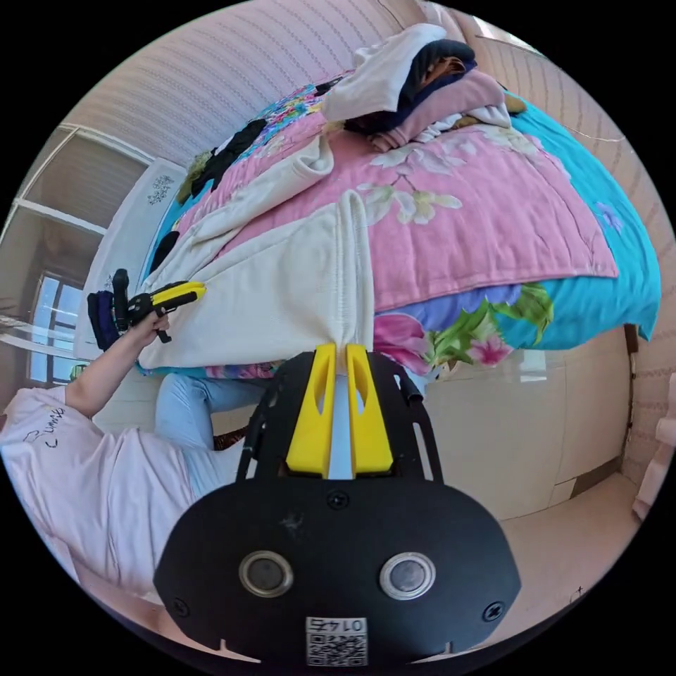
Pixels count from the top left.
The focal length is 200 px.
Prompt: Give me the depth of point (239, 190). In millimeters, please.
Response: Roughly 498 millimeters from the viewpoint.

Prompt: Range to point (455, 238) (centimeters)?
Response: About 19.4 centimeters from the camera.

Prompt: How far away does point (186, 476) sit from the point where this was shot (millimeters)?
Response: Depth: 238 millimeters.

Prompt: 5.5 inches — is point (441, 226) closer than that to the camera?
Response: No.

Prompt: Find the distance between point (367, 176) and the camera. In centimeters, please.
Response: That's 27.1 centimeters.

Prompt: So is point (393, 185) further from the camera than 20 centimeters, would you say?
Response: Yes.

